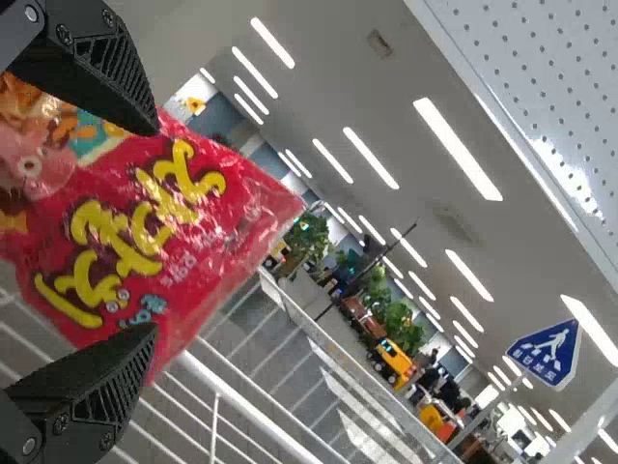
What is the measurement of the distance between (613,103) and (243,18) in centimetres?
178.4

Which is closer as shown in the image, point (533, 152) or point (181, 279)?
point (181, 279)

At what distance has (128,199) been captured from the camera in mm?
217

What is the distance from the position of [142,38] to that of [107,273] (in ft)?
4.028

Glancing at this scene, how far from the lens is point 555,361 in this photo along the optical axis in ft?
7.911

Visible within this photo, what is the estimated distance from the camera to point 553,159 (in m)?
0.362

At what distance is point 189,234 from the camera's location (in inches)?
9.06

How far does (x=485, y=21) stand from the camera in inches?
13.02

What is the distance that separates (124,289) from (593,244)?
43.3 centimetres

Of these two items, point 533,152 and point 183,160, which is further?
point 533,152

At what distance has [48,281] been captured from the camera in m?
0.215

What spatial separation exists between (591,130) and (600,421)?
0.324 m

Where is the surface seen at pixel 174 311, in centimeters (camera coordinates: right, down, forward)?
(-8.3, 5.2, 23.4)

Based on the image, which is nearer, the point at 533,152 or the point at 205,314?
the point at 205,314

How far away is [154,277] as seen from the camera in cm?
22.4

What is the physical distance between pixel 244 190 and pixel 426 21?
0.714ft

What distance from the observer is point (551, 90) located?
1.159ft

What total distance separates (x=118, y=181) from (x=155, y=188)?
2.0 centimetres

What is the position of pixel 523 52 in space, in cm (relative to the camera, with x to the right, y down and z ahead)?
(19.7, -16.0, 34.2)

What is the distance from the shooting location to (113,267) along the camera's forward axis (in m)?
0.217

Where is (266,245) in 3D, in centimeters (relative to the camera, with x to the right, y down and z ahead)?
(-3.0, 1.2, 27.2)
